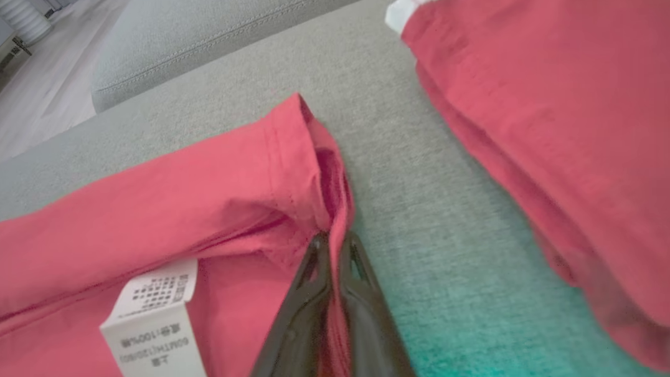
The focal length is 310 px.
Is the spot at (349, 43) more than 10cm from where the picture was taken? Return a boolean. true
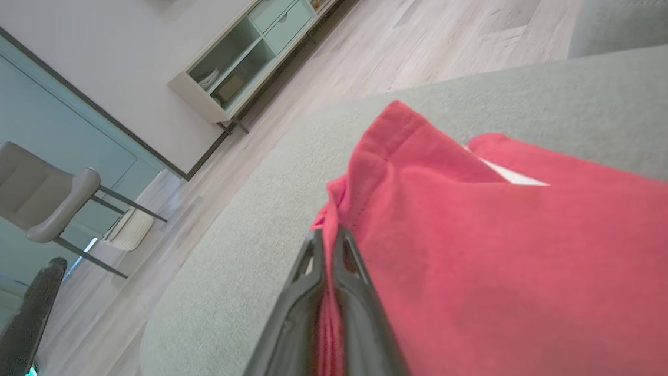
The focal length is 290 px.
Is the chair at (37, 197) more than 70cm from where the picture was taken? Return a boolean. true
